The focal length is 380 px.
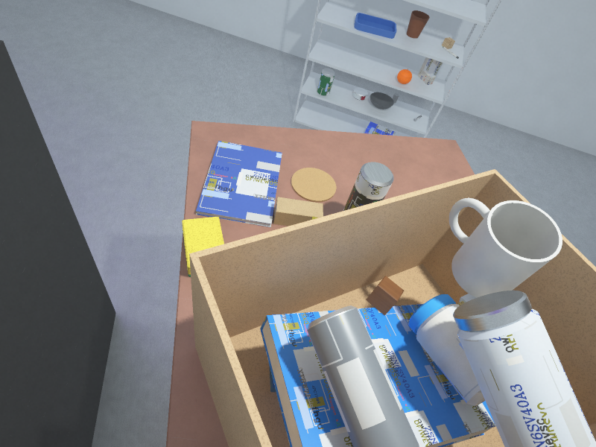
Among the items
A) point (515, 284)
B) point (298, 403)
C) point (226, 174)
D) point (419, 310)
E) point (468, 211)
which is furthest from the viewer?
point (226, 174)

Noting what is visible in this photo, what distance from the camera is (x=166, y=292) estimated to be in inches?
59.29

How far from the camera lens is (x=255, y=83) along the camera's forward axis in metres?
2.533

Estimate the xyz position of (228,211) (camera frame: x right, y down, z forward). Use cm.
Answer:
(-11.7, -1.9, 64.3)

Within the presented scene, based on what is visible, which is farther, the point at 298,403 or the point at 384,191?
the point at 384,191

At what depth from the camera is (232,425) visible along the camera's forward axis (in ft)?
1.203

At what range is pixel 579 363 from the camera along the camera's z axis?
1.497 feet

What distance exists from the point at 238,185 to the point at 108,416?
991 millimetres

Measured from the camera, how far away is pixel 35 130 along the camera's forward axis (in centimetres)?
75.5

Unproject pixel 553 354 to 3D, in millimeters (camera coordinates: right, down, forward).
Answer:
(215, 111, 323)

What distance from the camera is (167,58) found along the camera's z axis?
252.4cm

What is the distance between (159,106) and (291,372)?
2144 millimetres

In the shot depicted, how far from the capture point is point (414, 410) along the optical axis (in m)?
0.400

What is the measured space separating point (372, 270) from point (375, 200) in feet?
0.362

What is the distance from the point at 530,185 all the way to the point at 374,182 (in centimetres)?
225.6

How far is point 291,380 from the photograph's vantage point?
379 mm

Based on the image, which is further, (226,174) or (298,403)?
(226,174)

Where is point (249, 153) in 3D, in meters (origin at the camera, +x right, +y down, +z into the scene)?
(-0.095, -0.137, 0.743)

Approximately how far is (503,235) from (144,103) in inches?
86.20

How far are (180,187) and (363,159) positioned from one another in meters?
1.263

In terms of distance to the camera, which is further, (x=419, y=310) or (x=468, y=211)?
(x=468, y=211)

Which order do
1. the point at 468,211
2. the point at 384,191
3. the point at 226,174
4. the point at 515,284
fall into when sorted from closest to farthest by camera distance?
the point at 515,284, the point at 468,211, the point at 384,191, the point at 226,174

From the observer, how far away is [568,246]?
1.425 feet
